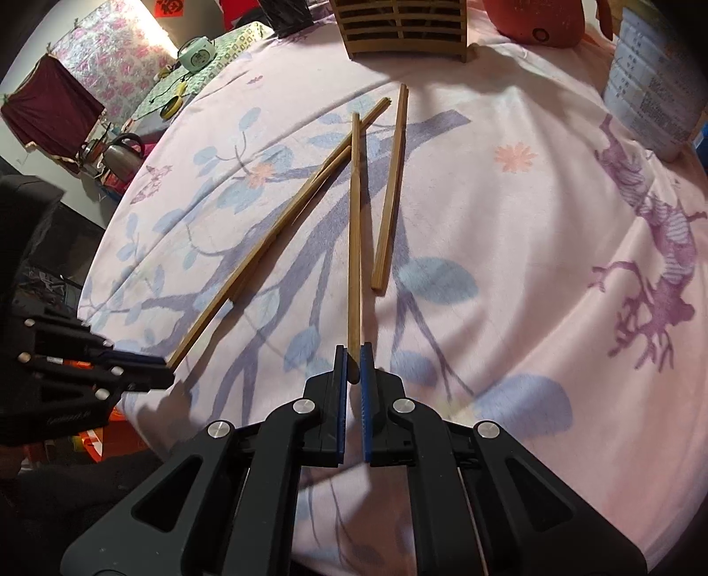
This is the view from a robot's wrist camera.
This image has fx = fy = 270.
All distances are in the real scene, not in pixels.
[request] Distance of the spot at <310, 148> relative to the spot at <272, 354>?
[reply] The distance of the spot at <272, 354> from the spot at <310, 148> is about 16.2 cm.
[request] which one closer to camera, the spot at <366, 313> or the spot at <248, 220>?
[reply] In this photo, of the spot at <366, 313> and the spot at <248, 220>, the one closer to the camera is the spot at <366, 313>.
[request] How far apart are the spot at <398, 350> and the spot at <445, 431> in real space, point to point?
[reply] A straight line from the spot at <398, 350> to the spot at <445, 431> would be 7.7 cm long.
[request] Is the spot at <272, 354> or the spot at <445, 431> the nearer one?
[reply] For the spot at <272, 354> versus the spot at <445, 431>, closer to the camera is the spot at <445, 431>.
[request] how far past the spot at <355, 506> is the spot at <310, 148>, depth-wise
[reply] The spot at <310, 148> sits deeper in the scene than the spot at <355, 506>, by 9.4 cm.
[request] the depth at the spot at <398, 350>?
[reply] From the lens, the spot at <398, 350> is about 13.9 cm away.
